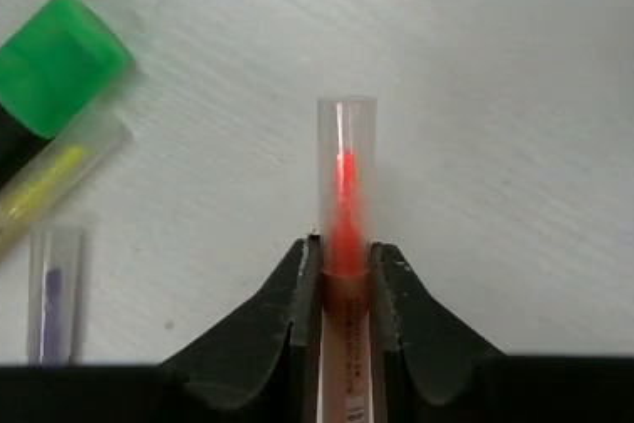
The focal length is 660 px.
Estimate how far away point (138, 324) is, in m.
0.193
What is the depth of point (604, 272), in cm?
19.6
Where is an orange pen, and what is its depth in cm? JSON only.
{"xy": [344, 118], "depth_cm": 14.6}
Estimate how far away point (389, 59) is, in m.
0.189
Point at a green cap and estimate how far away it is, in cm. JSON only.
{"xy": [57, 62], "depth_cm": 17.2}
